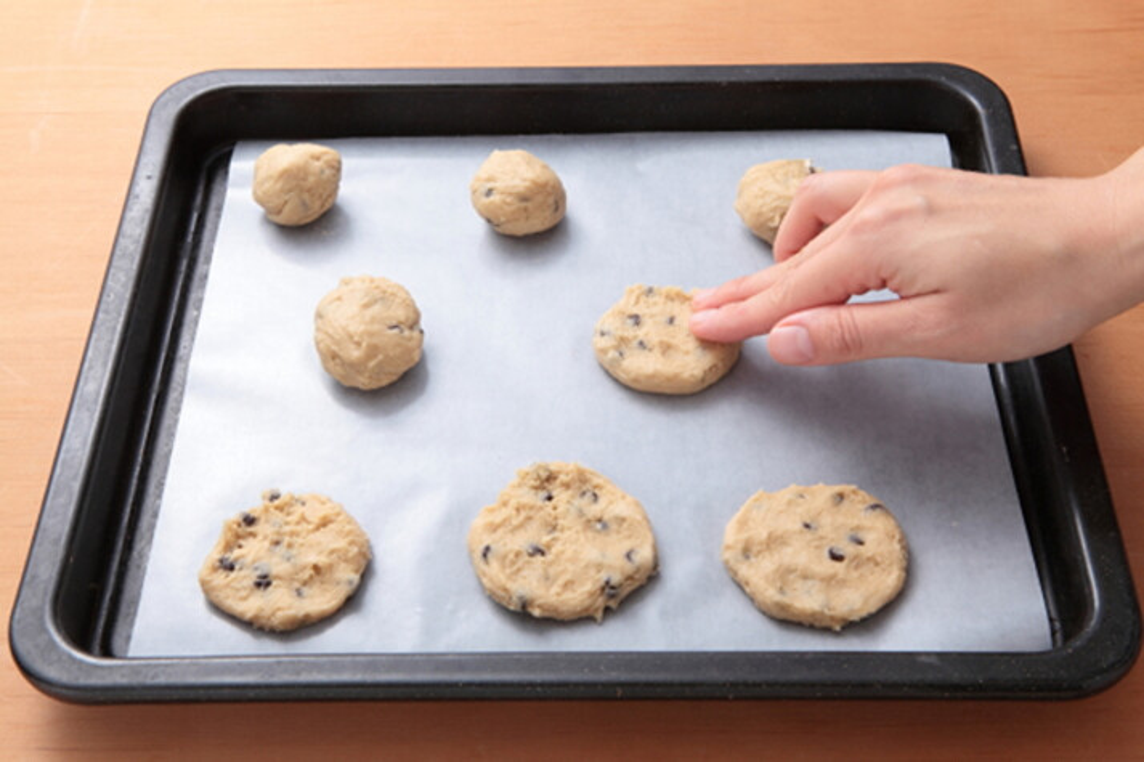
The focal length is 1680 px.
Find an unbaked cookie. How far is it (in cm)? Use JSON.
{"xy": [562, 543], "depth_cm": 58.7}
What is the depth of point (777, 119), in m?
0.70
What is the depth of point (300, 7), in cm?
77.4
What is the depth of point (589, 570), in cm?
57.7
